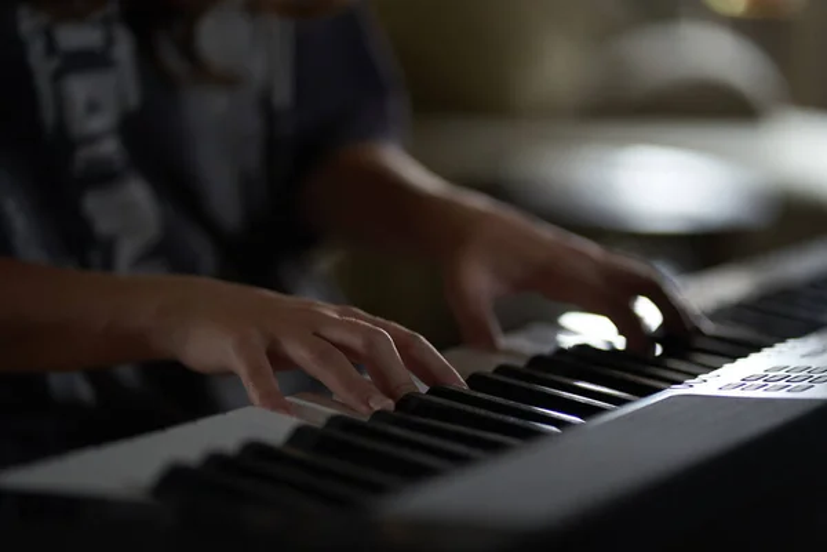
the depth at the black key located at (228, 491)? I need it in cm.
80.4 centimeters
